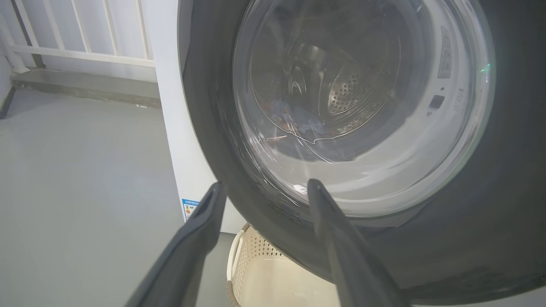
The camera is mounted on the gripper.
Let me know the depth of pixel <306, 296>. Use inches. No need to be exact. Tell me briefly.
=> Around 19 in.
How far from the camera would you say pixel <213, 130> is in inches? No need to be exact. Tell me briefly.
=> Roughly 14 in.
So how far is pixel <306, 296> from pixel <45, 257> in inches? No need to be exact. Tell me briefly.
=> Estimated: 25 in.
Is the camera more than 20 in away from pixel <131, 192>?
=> yes
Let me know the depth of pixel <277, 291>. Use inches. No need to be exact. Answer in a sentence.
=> Its depth is about 19 in.
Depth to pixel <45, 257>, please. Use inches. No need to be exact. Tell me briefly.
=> Maybe 18 in.
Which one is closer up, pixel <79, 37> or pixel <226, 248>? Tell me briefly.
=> Pixel <226, 248>, it seems.
